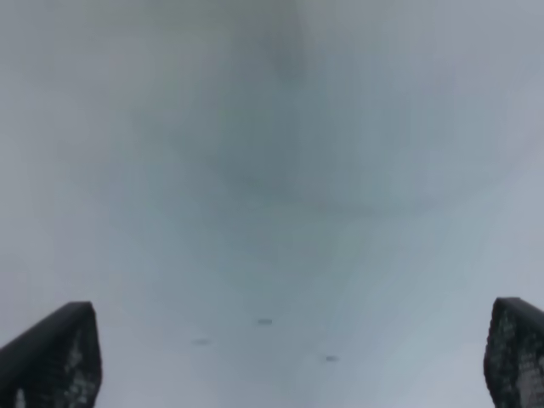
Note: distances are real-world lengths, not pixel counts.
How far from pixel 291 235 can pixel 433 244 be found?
61mm

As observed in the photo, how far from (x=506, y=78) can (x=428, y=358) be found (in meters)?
0.124

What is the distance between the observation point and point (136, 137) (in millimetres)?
215

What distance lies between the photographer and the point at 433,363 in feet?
0.761

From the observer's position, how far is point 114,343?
0.229m

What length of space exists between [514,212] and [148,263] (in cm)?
15.8

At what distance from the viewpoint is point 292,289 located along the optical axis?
22.6cm

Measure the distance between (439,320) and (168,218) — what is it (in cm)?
12.6

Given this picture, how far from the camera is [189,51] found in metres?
0.211

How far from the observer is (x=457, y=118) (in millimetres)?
216

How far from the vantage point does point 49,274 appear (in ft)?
0.733

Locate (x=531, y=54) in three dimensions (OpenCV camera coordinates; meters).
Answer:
(0.105, -0.061, 0.213)

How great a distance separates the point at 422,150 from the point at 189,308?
12.1 centimetres

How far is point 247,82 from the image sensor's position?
21.3 cm

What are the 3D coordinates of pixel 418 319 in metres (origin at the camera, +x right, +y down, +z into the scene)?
(0.064, 0.050, 0.229)

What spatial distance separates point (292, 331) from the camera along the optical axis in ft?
0.752

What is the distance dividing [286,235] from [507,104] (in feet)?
0.349

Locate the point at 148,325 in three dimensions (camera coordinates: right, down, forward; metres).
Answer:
(-0.055, 0.053, 0.228)
